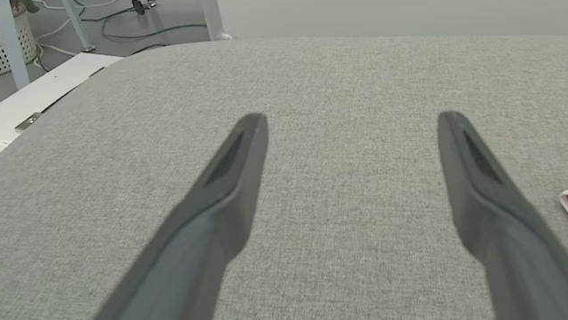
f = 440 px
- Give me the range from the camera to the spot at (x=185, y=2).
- about 1601 mm
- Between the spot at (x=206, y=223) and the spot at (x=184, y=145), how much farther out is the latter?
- about 252 mm
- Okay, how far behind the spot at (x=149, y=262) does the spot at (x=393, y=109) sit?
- about 247 mm
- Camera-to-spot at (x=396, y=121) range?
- about 305 mm
